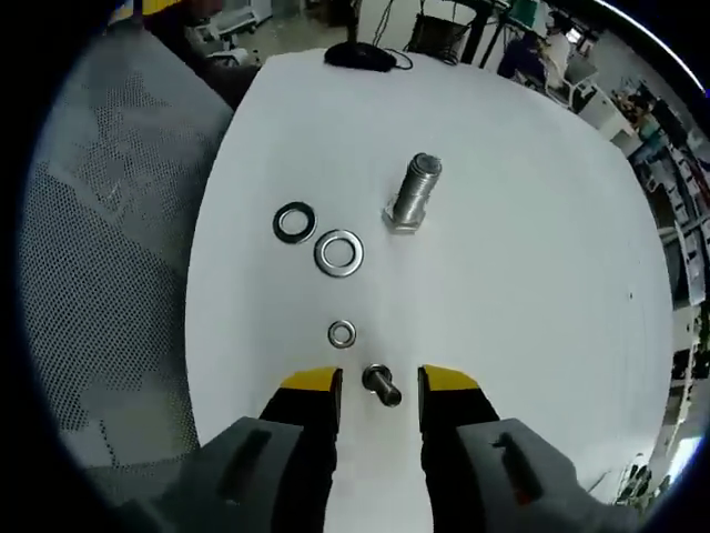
Prompt: what depth is the bright washer at 338,252 at
Give it in m. Reply in plain English.
Response: The distance from the camera to the bright washer at 338,252 comes out to 0.18 metres.

Prompt: Tell which is farther away: pixel 488,199 or pixel 437,339. Reply in plain English.
Response: Between pixel 488,199 and pixel 437,339, the object deeper in the scene is pixel 488,199.

Prompt: Out of the large threaded stud at 413,191 and the white table at 531,278, which one is the farther away? Reply in plain English.
Response: Looking at the large threaded stud at 413,191 and the white table at 531,278, the one further back is the white table.

Prompt: farther from camera: the small washer at 341,334 or pixel 499,166? Reply in plain English.
Response: In terms of distance to the camera, between the small washer at 341,334 and pixel 499,166 the larger belongs to pixel 499,166.

Prompt: Pixel 194,139 — depth? Give it in m. Reply in plain English.
Response: Pixel 194,139 is at a depth of 0.18 metres.

Prompt: Range to the dark washer at 294,221? Give it in m. Reply in plain English.
Response: In this image, the depth of the dark washer at 294,221 is roughly 0.18 metres.

Prompt: Camera-to-pixel 405,423 range? Give it in m. Reply in plain English.
Response: The estimated depth of pixel 405,423 from the camera is 0.14 metres.

